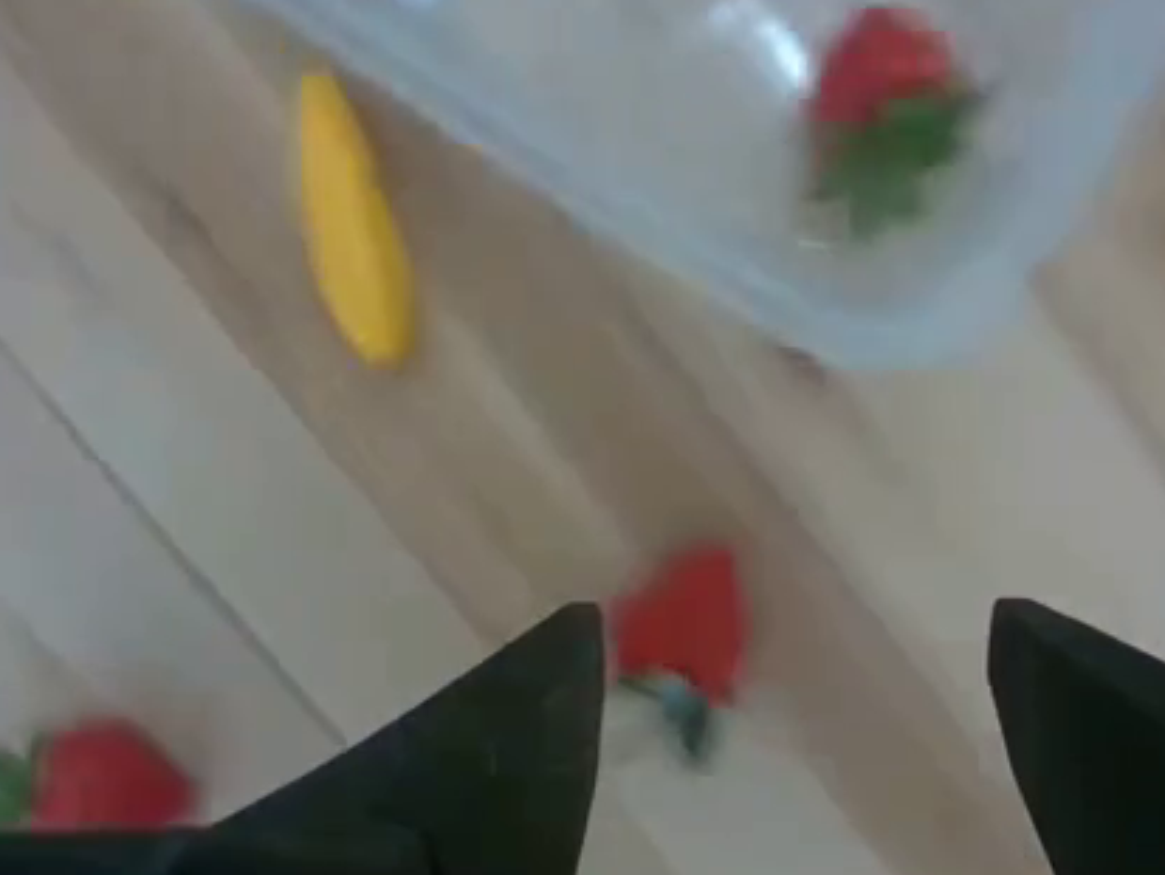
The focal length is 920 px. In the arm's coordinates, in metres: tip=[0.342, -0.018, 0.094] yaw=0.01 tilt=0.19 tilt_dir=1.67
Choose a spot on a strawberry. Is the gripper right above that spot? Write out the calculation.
Strawberry: at (686, 628)
Spot straight below the gripper: (765, 477)
Offset right in the picture ≈ -0.018 m
Offset up in the picture ≈ -0.035 m
Picture right, in the arm's axes = (cos(yaw), sin(yaw)) = (cos(0.01), sin(0.01)) = (1.000, 0.010)
Picture up, in the arm's axes = (-sin(yaw), cos(yaw)) = (-0.010, 1.000)
Move = offset right × picture right + offset up × picture up = -0.018 × (1.000, 0.010) + (-0.035) × (-0.010, 1.000) = (-0.018, -0.035) m
New position = tip + move = (0.342, -0.018) + (-0.018, -0.035) = (0.324, -0.053) m
Distance to move = √((-0.018)² + (-0.035)²) = 0.039 m
Lined up (within 0.02 m)? 0.039 ≥ 0.02, so no
